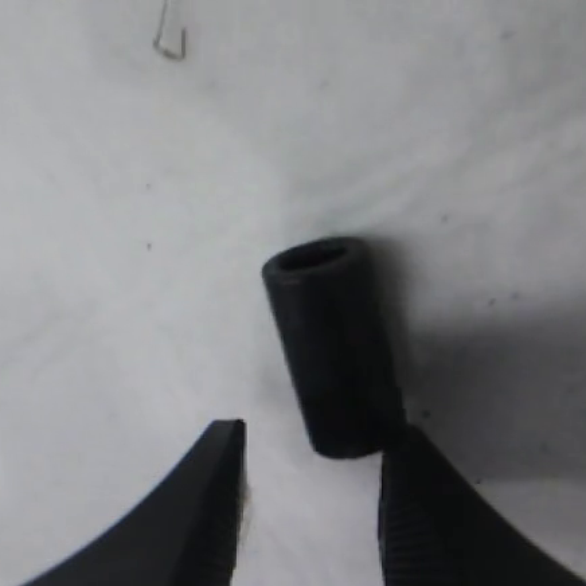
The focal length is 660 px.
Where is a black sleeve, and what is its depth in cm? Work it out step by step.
Location: (329, 343)
Opposite edges: (311, 242), (369, 455)
Span in pixels = √((369 - 311)² + (455 - 242)²) = 221 px
Real span ≈ 3.7 cm
Depth = focal length · real span / span in pixels = 660 · 3.7 / 221 = 11.0 cm
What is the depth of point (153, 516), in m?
0.081
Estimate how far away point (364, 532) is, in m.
0.142
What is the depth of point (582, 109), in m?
0.087
